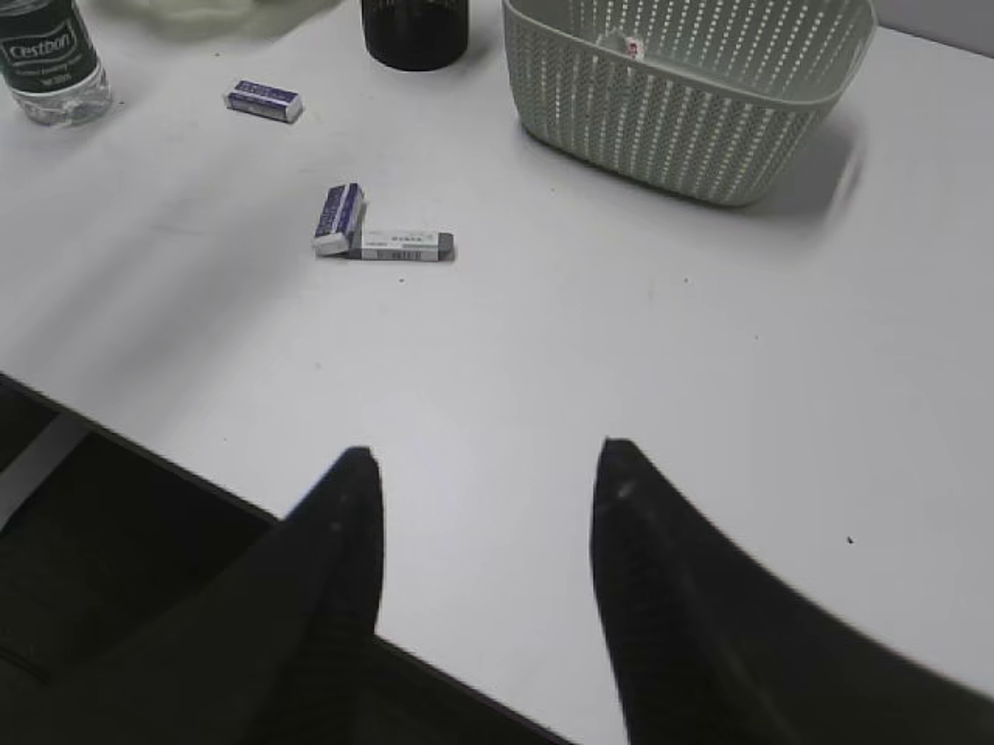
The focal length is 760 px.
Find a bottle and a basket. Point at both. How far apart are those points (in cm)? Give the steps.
Bottle: pixel (412, 34), depth ~ 53.0 cm
Basket: pixel (705, 117), depth ~ 41.8 cm
Offset across the image ~ 19.5 cm
Depth offset = 53.0 - 41.8 = 11.2 cm
Distance = sqrt(offset across the image**2 + depth offset**2) = sqrt(19.5**2 + 11.2**2) = 22.5 cm
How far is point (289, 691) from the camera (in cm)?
6.8
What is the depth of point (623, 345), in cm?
41.2
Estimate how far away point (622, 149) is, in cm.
46.6
